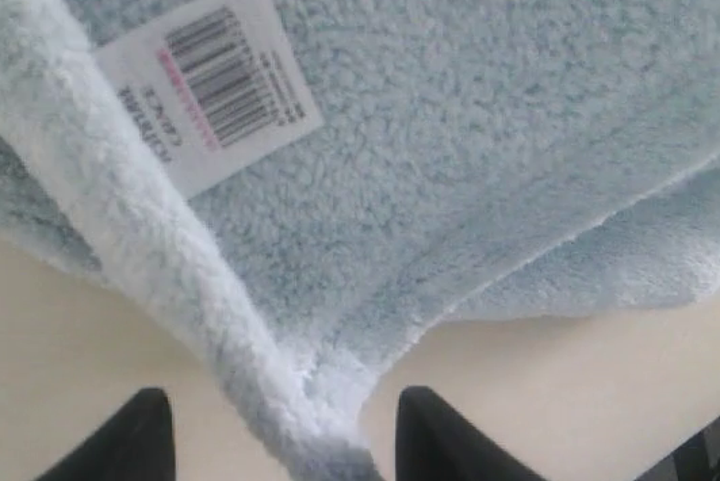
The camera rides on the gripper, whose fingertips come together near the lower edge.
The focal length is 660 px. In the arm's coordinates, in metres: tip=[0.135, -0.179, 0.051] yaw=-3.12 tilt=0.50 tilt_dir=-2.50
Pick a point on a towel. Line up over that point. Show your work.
Towel: at (309, 454)
Going straight down, the gripper lands at: (296, 466)
Error right in the image ≈ -0.002 m
Error up in the image ≈ 0.006 m
Image right, in the arm's axes = (cos(yaw), sin(yaw)) = (cos(-3.12), sin(-3.12)) = (-1.000, -0.022)
Image up, in the arm's axes = (-sin(yaw), cos(yaw)) = (0.022, -1.000)
Move = error right × image right + error up × image up = -0.002 × (-1.000, -0.022) + 0.006 × (0.022, -1.000) = (0.002, -0.006) m
Target = tip + move = (0.135, -0.179) + (0.002, -0.006) = (0.137, -0.185) m
Distance to move = √(0.002² + (-0.006)²) = 0.006 m
Lined up before the move (within 0.02 m)? 0.006 < 0.02, so yes
